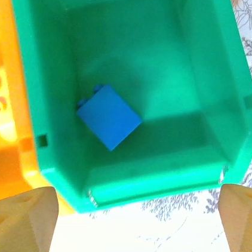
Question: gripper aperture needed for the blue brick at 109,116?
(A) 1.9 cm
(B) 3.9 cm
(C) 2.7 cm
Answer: B

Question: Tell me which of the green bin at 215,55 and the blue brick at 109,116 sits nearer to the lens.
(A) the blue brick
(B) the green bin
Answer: B

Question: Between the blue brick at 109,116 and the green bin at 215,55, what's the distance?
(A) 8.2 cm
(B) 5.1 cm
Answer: A

